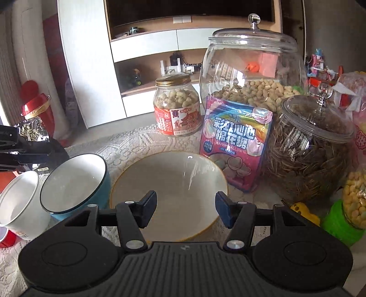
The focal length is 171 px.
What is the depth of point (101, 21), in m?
0.988
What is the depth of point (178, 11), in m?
1.173
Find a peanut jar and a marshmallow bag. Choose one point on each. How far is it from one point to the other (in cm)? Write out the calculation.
Peanut jar: at (177, 105), depth ≈ 38.8 cm
Marshmallow bag: at (235, 141), depth ≈ 27.5 cm
Difference across the image ≈ 13.9 cm
Depth difference = 38.8 - 27.5 = 11.3 cm
Straight-line distance = √(difference across the image² + depth difference²) = √(13.9² + 11.3²) = 17.9 cm
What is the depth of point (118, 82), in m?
1.395
